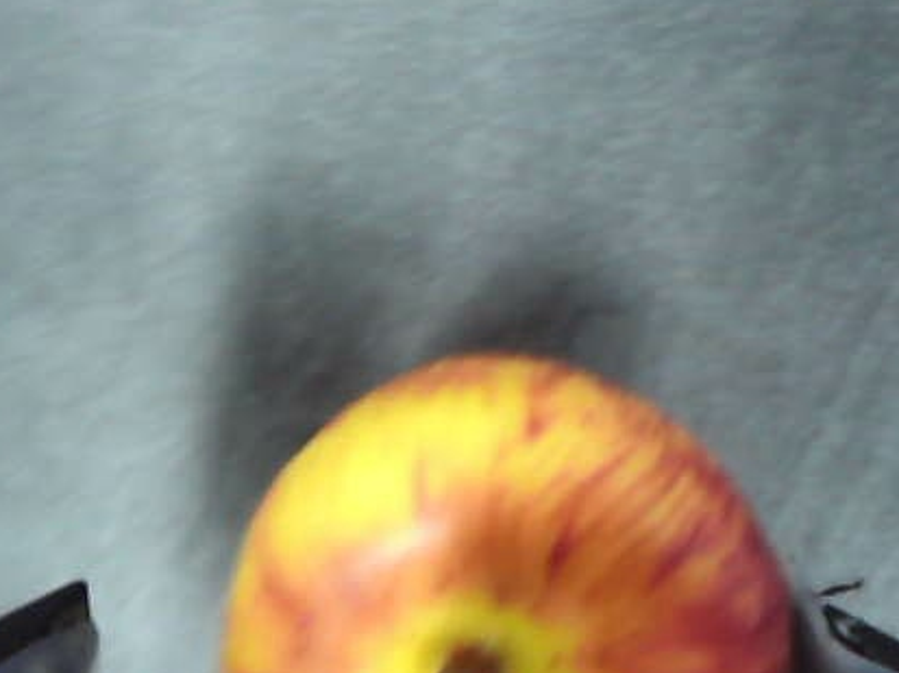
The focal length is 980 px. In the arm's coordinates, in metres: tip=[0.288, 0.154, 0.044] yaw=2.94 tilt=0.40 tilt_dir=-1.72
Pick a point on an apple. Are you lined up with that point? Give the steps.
Apple: at (506, 654)
Where the gripper would land: (445, 611)
Error right in the picture ≈ 0.006 m
Error up in the picture ≈ -0.001 m
Picture right, in the arm's axes = (cos(yaw), sin(yaw)) = (cos(2.94), sin(2.94)) = (-0.980, 0.200)
Picture up, in the arm's axes = (-sin(yaw), cos(yaw)) = (-0.200, -0.980)
Move = error right * picture right + error up * picture up = 0.006 * (-0.980, 0.200) + (-0.001) * (-0.200, -0.980) = (-0.006, 0.002) m
Target = tip + move = (0.288, 0.154) + (-0.006, 0.002) = (0.282, 0.156) m
Distance to move = sqrt((-0.006)^2 + 0.002^2) = 0.006 m
Lined up (within 0.02 m)? 0.006 < 0.02, so yes
